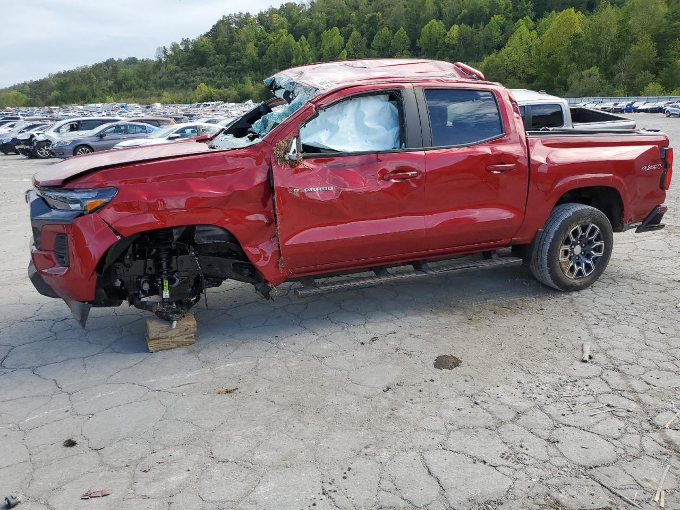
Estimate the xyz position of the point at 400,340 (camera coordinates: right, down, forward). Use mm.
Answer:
(485, 680, 4340)

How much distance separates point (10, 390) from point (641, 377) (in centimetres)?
431

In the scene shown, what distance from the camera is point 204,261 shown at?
4145 mm

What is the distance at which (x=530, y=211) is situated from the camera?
4.83 meters

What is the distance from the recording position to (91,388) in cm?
374

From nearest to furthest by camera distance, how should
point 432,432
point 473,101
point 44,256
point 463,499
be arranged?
point 463,499
point 432,432
point 44,256
point 473,101

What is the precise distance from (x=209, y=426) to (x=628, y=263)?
16.4 ft

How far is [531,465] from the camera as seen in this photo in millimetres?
2836

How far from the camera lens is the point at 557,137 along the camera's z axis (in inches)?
193

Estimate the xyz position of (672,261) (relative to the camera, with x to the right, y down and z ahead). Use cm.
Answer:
(371, 7, 607)

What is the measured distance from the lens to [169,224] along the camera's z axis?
3.84 meters

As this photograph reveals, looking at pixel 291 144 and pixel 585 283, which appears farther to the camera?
pixel 585 283

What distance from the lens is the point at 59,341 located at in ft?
14.7

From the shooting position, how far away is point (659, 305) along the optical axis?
4875 mm

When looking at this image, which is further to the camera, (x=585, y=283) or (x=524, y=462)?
(x=585, y=283)

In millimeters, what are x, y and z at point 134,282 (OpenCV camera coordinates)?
(-1554, 211, 4117)

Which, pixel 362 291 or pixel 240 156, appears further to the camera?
pixel 362 291

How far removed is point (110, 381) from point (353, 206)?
2168mm

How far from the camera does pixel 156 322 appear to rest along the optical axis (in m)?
4.31

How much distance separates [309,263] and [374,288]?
145cm

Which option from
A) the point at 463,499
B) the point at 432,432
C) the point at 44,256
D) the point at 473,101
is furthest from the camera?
the point at 473,101

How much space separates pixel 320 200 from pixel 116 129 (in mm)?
18070

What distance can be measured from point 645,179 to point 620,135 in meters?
0.50
